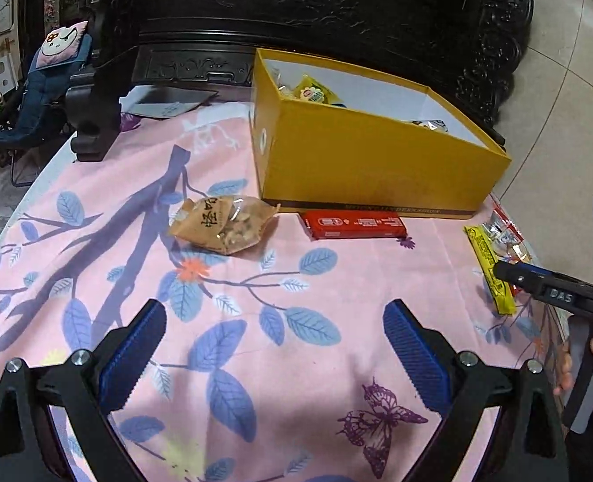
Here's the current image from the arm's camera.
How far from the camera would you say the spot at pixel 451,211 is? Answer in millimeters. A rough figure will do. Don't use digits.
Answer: Three hundred thirty-three millimetres
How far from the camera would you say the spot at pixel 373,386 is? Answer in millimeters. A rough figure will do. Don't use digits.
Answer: One hundred seventy-nine millimetres
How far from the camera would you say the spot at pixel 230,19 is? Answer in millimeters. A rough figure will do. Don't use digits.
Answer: Three hundred eighteen millimetres
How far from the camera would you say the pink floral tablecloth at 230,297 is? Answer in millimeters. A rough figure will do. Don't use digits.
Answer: Two hundred four millimetres
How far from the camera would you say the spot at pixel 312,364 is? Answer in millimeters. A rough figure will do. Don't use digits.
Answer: One hundred eighty-three millimetres
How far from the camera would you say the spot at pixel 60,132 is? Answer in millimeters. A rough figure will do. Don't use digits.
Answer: Nine hundred eighty-nine millimetres
